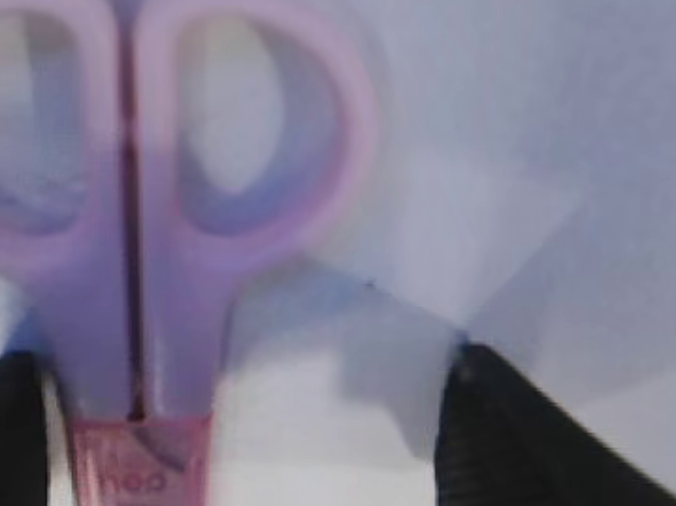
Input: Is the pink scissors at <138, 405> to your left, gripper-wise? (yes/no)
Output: Yes
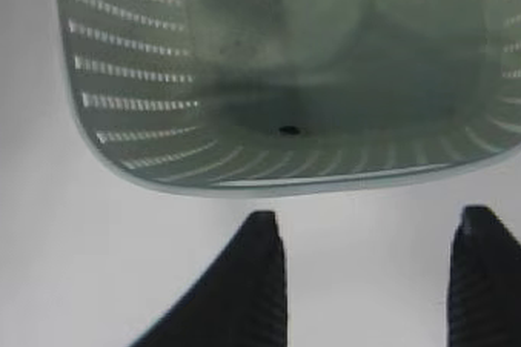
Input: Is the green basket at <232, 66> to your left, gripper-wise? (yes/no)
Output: Yes
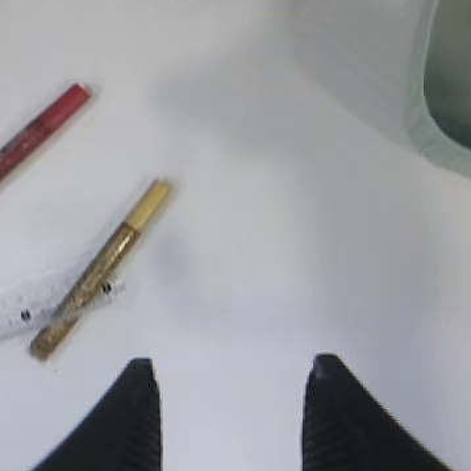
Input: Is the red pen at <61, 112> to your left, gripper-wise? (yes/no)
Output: Yes
